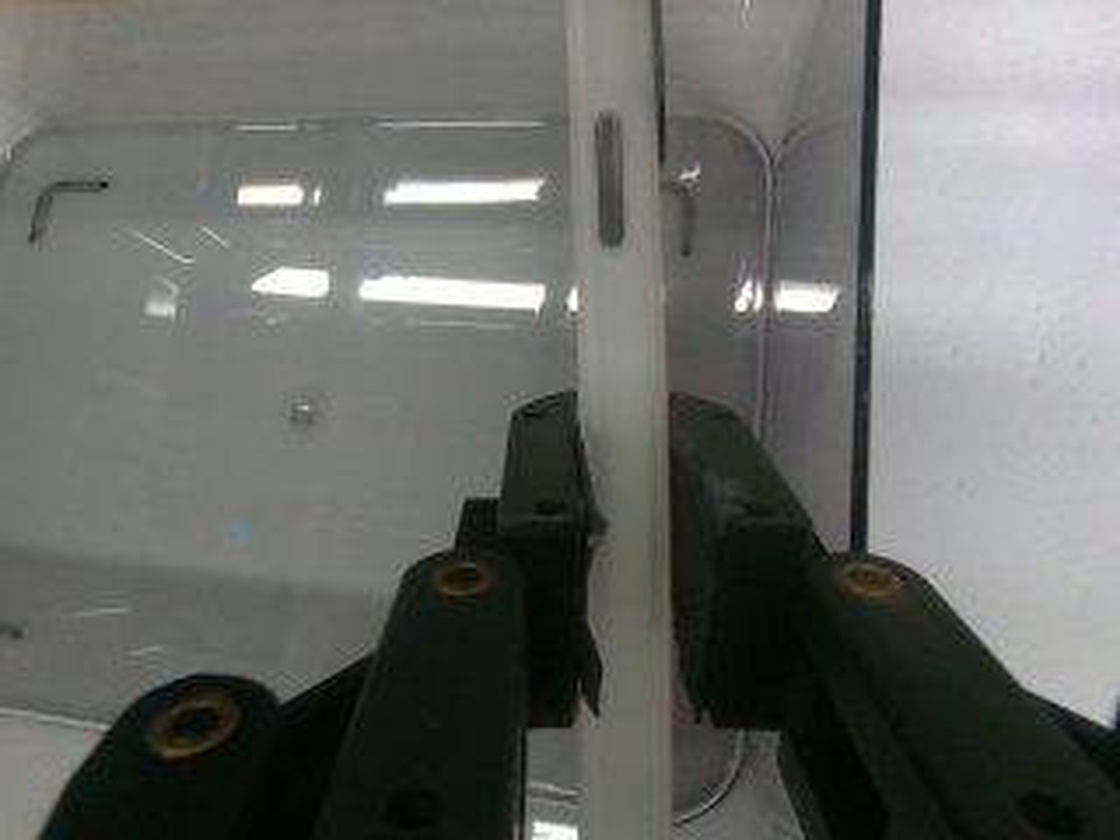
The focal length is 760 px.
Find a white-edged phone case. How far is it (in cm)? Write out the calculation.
Pixel: (621, 351)
Edge pixels: (578, 420), (665, 419)
Span in pixels = sqrt((665 - 578)**2 + (420 - 419)**2) = 87 px
Physical span ~ 1.0 cm
Distance = focal length * physical span / span in pixels = 760 * 1.0 / 87 = 8.7 cm
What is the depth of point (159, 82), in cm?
22.2
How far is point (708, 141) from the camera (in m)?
0.187
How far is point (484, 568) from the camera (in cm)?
7.2
